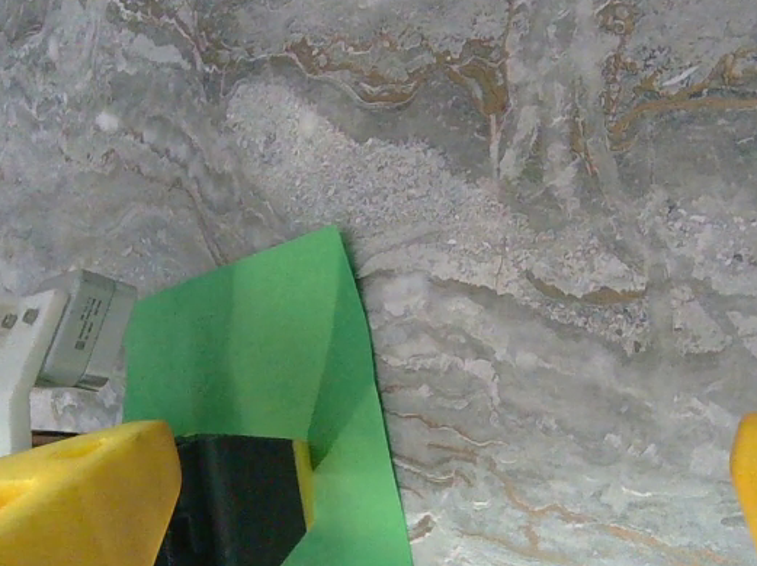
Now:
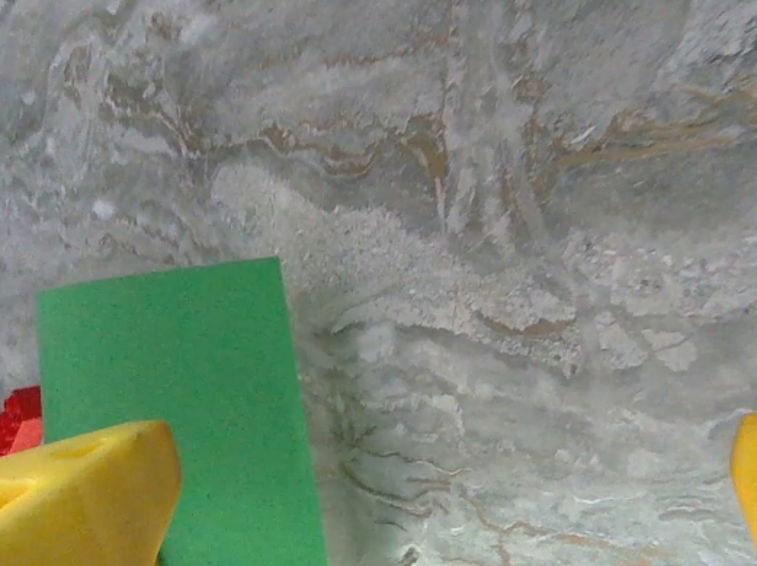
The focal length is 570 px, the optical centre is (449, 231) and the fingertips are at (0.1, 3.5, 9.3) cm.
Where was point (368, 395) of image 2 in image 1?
[391, 350]
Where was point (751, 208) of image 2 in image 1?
out of view
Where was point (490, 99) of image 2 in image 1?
[567, 26]
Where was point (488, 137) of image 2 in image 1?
[560, 71]
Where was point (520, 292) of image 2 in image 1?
[582, 254]
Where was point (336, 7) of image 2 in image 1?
out of view
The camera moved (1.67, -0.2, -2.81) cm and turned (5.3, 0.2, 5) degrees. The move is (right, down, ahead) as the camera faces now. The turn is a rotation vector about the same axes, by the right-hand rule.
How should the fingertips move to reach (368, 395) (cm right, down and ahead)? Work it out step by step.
In image 1: (391, 350)
Lens distortion: small
With the camera's turn undone = (391, 350) rotated by (-5.3, -0.2, -5) degrees = (401, 411)
Parallax in x = 401 − 368 = 33 px
Pixels from centre = 401 − 449 = -48 px
Depth = (focal length × move right − pixels from centre × move ahead) ÷ parallax = (570 × 1.67 − (-48) × (-2.81)) ÷ 33 = (951.9 − 134.88) ÷ 33 = 817.02 ÷ 33 = 24.8 cm
Right of the camera = (x − centre x) × depth ÷ focal length = (368 − 449) × 24.8 ÷ 570 = -3.5 cm
Down from the camera = (y − centre y) × depth ÷ focal length = (395 − 231) × 24.8 ÷ 570 = 7.1 cm
From the fingertips = (right, down, depth) − fingertips = (-3.5, 7.1, 24.8) − (0.1, 3.5, 9.3) = (-3.6, 3.6, 15.5) cm
Between the fingers? no
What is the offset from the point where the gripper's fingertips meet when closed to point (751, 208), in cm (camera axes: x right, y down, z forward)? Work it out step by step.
In image 1: out of view, so can't triangulate
Depth ≈ 16.5 cm
Right of the camera = (x − centre x) × depth ÷ focal length = (751 − 449) × 16.5 ÷ 570 = 8.7 cm
Down from the camera = (y − centre y) × depth ÷ focal length = (208 − 231) × 16.5 ÷ 570 = -0.7 cm
From the fingertips = (right, down, depth) − fingertips = (8.7, -0.7, 16.5) − (0.1, 3.5, 9.3) = (8.6, -4.2, 7.2) cm
Between the fingers? no
